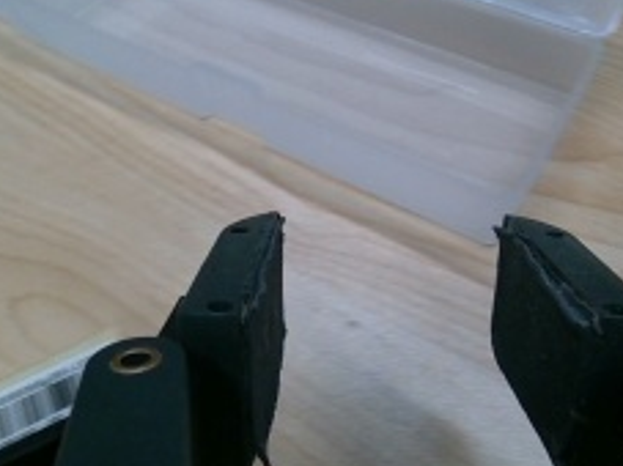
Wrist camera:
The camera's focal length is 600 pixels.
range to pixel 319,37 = 20.6 cm
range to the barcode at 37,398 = 13.2 cm
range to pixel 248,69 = 19.7 cm
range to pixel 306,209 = 16.1 cm
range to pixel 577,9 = 21.0 cm
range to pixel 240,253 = 8.9 cm
